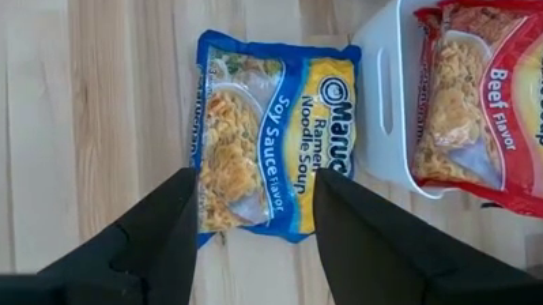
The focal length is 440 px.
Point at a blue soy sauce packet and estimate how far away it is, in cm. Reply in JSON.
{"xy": [272, 150], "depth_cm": 30.4}
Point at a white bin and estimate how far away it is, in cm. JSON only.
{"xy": [391, 70], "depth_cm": 27.9}
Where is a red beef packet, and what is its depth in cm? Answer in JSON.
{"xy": [517, 117], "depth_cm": 27.0}
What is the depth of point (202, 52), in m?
0.311
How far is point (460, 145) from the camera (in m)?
0.284
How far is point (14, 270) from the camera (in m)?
0.304
